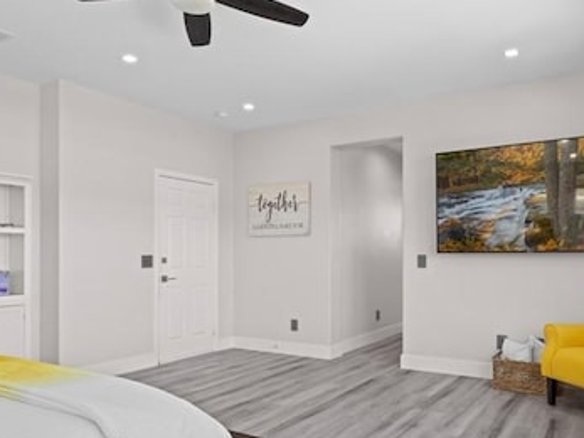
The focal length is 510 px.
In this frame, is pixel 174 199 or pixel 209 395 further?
pixel 174 199

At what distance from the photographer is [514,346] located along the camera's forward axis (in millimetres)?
3985

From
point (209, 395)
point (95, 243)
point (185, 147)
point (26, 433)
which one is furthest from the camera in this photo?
point (185, 147)

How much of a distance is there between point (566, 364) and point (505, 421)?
602mm

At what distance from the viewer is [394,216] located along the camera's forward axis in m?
6.74

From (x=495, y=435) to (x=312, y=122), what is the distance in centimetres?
374

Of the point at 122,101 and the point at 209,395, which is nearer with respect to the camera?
the point at 209,395

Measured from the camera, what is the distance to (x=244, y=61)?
13.1 ft

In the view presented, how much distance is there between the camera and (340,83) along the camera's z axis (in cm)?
443

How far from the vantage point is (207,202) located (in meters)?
5.94

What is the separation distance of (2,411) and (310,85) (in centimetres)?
361

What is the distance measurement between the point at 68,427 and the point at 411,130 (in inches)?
166

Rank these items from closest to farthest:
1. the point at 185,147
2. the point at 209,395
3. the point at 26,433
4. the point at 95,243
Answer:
the point at 26,433, the point at 209,395, the point at 95,243, the point at 185,147

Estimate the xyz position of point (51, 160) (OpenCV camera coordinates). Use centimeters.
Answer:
(-204, -48, 453)

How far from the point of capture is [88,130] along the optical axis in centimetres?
474

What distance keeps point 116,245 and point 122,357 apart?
1067 mm

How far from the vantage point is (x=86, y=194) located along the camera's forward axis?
470 cm

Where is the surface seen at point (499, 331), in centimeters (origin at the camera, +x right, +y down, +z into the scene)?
(183, 99, 428)

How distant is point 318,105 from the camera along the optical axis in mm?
5087

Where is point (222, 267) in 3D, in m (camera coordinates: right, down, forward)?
(-0.80, 0.58, 6.07)

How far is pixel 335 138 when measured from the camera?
546cm

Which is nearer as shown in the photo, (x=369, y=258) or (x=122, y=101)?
(x=122, y=101)

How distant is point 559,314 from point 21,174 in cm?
466
